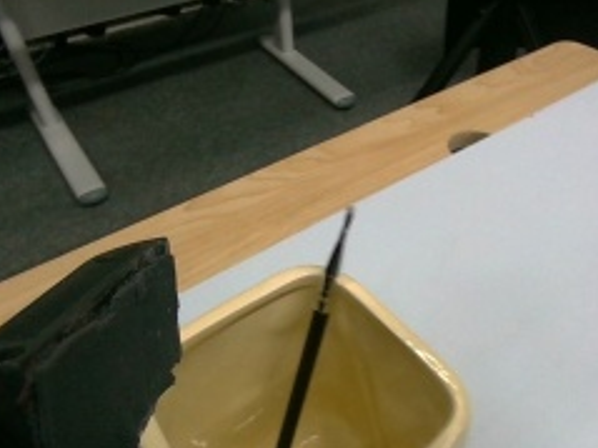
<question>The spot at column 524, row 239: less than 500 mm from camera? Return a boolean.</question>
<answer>true</answer>
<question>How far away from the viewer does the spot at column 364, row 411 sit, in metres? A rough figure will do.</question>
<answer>0.22</answer>
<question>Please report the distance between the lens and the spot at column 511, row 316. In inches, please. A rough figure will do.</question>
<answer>12</answer>
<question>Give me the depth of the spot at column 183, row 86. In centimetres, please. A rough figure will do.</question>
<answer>178</answer>
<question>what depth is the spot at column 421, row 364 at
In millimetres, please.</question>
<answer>161</answer>
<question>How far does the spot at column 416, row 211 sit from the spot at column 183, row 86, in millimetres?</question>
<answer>1537</answer>
